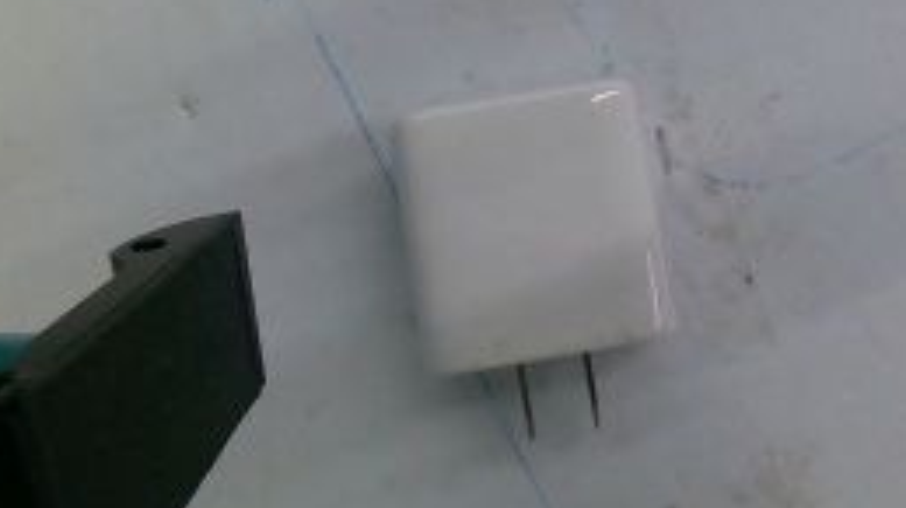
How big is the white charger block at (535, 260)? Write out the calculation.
Real size: about 4.9 cm
Edge pixels: (509, 101), (551, 356)
Size in the image = sqrt((551 - 509)^2 + (356 - 101)^2) = 258 px
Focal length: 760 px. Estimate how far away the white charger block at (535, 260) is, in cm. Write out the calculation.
Depth = focal length * real size / size in the image = 760 * 4.9 / 258 = 14.4 cm
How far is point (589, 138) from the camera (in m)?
0.143
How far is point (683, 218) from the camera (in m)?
0.166
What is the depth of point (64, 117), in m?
0.166
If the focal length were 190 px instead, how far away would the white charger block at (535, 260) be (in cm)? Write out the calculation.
Depth = focal length * real size / size in the image = 190 * 4.9 / 258 = 3.6 cm
